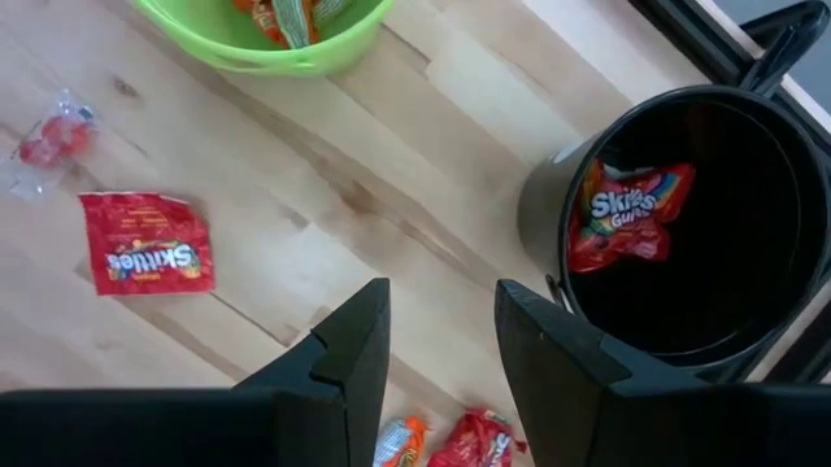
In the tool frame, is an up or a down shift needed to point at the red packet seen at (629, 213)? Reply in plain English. In the tool frame, the vertical direction toward the red packet seen at (629, 213) is down.
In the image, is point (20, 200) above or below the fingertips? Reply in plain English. Point (20, 200) appears above the fingertips in the image.
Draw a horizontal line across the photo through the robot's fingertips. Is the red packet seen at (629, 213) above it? Yes.
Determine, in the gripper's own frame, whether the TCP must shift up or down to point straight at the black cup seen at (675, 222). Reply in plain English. In the tool frame, the vertical direction toward the black cup seen at (675, 222) is down.
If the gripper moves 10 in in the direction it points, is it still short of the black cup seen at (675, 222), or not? No.
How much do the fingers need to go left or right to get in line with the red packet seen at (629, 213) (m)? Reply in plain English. Laterally, the red packet seen at (629, 213) lies away from the gripper tips by 0.134 m to the right.
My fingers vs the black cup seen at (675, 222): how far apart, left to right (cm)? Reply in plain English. The side offset from the fingertips to the black cup seen at (675, 222) works out to 17.3 cm to the right.
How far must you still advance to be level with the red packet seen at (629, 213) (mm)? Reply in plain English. Along the tool axis, the red packet seen at (629, 213) sits beyond the tool tip by 173 mm.
